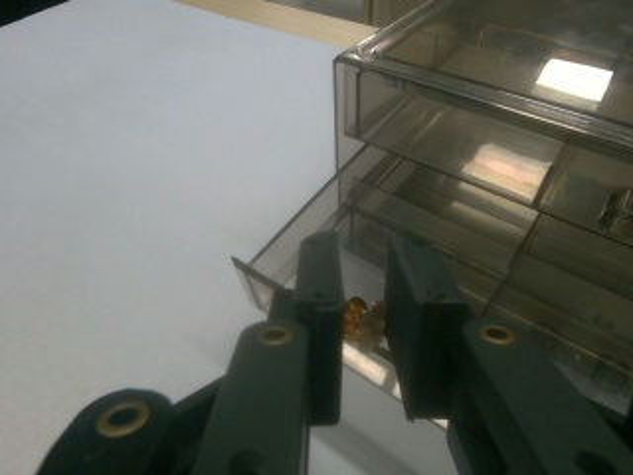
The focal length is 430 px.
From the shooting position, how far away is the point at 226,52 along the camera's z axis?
0.391 m

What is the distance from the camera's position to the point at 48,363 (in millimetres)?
195

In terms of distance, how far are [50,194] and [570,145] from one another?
0.285 metres

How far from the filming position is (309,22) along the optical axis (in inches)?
18.03

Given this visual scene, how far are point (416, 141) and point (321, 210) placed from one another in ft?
0.149

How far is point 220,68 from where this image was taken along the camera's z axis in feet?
1.218

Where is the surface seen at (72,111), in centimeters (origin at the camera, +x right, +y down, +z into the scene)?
(-19.1, -9.8, 33.7)

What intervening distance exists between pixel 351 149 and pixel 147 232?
0.133 meters

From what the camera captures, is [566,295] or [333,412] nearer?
[333,412]

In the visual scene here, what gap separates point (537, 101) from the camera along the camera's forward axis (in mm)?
125

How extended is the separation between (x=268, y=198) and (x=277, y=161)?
36 millimetres

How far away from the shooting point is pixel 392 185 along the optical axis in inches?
7.02

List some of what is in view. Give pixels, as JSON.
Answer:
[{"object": "small brass knob", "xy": [361, 315]}]

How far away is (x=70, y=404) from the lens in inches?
7.15

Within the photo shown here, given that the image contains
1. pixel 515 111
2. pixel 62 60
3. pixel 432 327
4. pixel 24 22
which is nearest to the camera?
pixel 432 327

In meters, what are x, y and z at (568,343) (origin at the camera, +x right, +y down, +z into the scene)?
(0.099, 0.041, 0.165)

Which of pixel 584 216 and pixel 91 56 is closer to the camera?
pixel 584 216

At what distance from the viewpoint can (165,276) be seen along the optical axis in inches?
8.83
